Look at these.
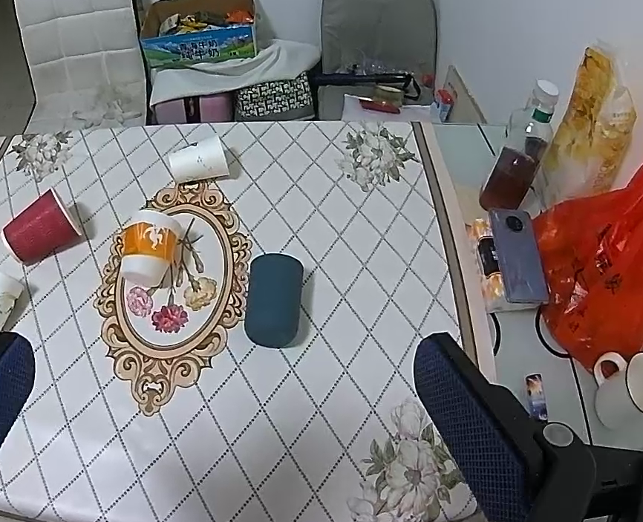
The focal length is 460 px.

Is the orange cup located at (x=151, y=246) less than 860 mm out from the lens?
yes
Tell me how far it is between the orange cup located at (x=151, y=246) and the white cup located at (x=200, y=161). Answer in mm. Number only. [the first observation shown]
189
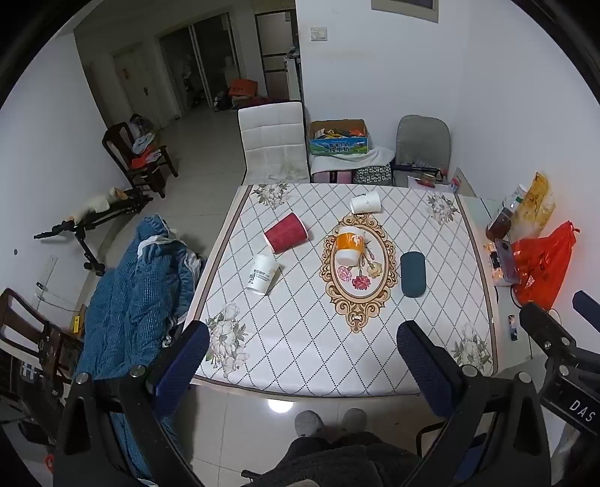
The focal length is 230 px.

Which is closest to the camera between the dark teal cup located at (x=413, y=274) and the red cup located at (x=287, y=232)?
dark teal cup
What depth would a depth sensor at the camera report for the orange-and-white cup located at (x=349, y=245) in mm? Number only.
588
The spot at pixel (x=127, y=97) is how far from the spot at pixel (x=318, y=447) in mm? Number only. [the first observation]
1253
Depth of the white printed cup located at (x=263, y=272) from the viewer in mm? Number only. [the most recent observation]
570
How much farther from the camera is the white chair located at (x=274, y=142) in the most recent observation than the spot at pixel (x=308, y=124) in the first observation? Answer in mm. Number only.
484
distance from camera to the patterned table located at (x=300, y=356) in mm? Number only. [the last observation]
498
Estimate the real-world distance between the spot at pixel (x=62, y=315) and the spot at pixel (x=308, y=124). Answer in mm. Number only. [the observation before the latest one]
555
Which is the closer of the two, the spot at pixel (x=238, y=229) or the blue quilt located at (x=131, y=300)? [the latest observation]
spot at pixel (x=238, y=229)
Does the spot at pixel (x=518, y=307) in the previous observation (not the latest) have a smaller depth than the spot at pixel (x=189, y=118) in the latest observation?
yes
